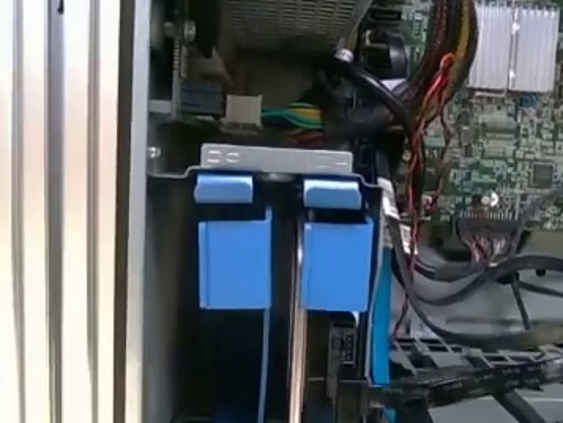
Prompt: Point (8, 103) is less than 51 centimetres from camera, true? Yes or no?
Response: yes

Prompt: Which one is more in the foreground, point (319, 286) or point (491, 322)?
Response: point (319, 286)

Prompt: Compute the depth of point (466, 360) in camera coordinates. Roughly is fine. Spell it out.
Response: twenty-nine centimetres

Prompt: What's the camera's distance to point (462, 349)? Roughly is fine. Spell it out.
Response: thirty centimetres

Prompt: Estimate depth: point (238, 215). Roughly is fine. Spell it out.
Response: nineteen centimetres

Prompt: Could you estimate how far point (93, 54) is from the camera? Roughly is fine. Spell it out.
Response: thirty-three centimetres

Prompt: From point (491, 322), how far is point (8, 103)? Roughly is fine. Spell it out.
Response: twenty-eight centimetres

